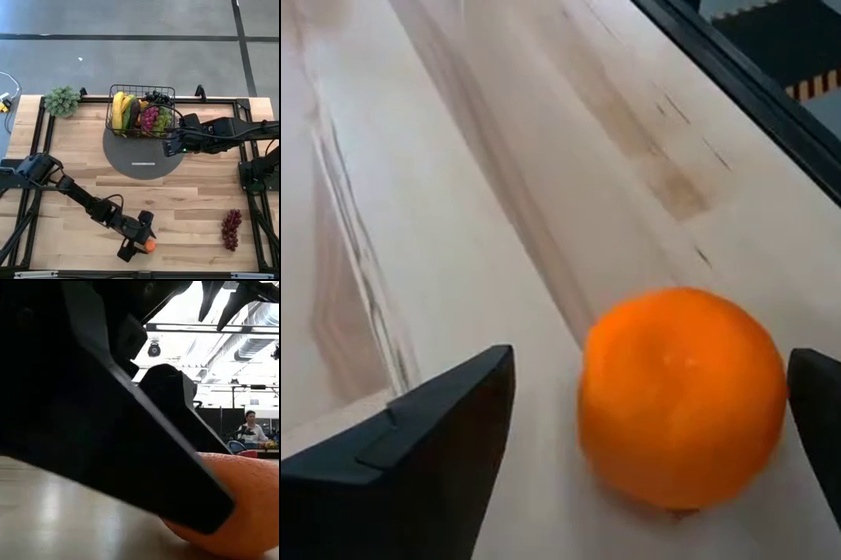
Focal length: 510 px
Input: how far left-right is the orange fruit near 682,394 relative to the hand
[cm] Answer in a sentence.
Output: Measured sideways from the fingers, the position of the orange fruit near 682,394 is 0.2 cm to the right.
